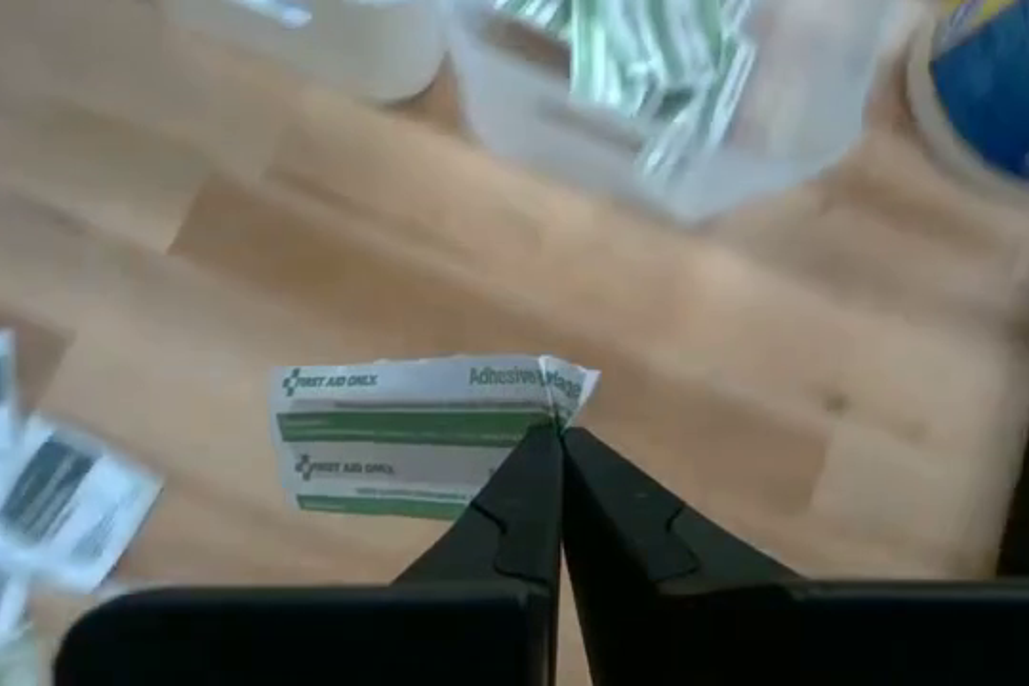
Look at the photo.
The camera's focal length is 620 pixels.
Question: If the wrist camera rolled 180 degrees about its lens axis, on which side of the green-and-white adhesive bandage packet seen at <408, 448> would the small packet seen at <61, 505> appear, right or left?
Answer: Right.

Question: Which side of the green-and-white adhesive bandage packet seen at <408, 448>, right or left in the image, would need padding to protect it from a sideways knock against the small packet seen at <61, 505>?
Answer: Left.

